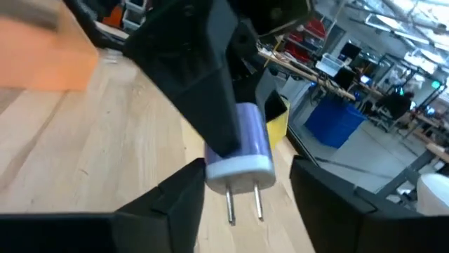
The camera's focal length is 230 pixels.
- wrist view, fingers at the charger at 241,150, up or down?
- Up.
